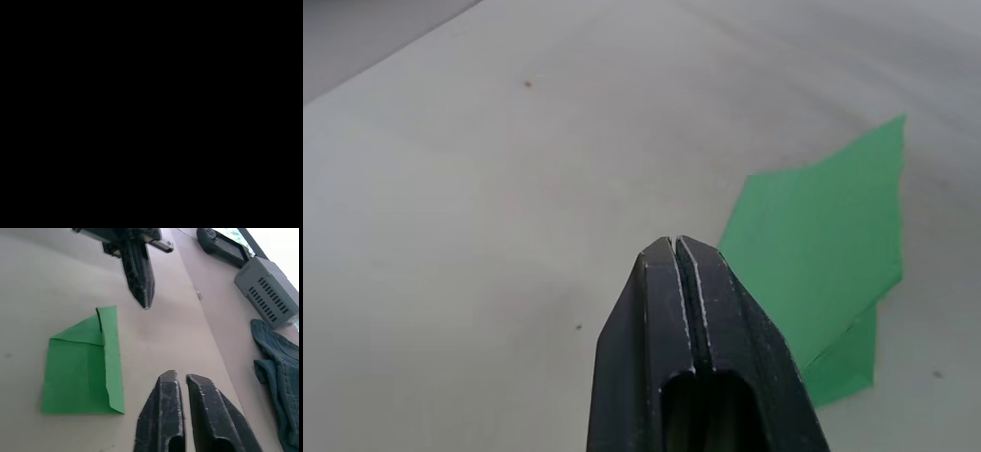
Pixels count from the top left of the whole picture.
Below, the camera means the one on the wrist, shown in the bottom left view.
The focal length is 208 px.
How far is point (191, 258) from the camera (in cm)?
47.8
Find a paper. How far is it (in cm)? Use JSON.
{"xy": [79, 370], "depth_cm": 19.5}
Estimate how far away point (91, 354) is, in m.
0.211
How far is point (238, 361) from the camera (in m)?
0.356
